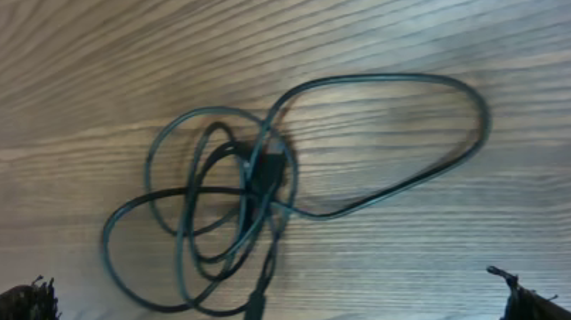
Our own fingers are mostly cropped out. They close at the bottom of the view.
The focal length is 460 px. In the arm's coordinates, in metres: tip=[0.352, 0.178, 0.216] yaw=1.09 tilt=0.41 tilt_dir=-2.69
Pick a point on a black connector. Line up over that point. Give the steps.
Black connector: pixel (258, 299)
Where the gripper would land: (394, 136)
Offset right in the picture ~ -0.090 m
Offset up in the picture ~ -0.122 m
Picture right, in the arm's axes = (cos(yaw), sin(yaw)) = (cos(1.09), sin(1.09)) = (0.462, 0.887)
Picture up, in the arm's axes = (-sin(yaw), cos(yaw)) = (-0.887, 0.462)
Move = offset right * picture right + offset up * picture up = -0.090 * (0.462, 0.887) + (-0.122) * (-0.887, 0.462) = (0.067, -0.136) m
Target = tip + move = (0.352, 0.178) + (0.067, -0.136) = (0.419, 0.042) m
Distance to move = sqrt(0.067**2 + (-0.136)**2) = 0.152 m
Lined up to begin with (within 0.02 m)? 0.152 >= 0.02, so no
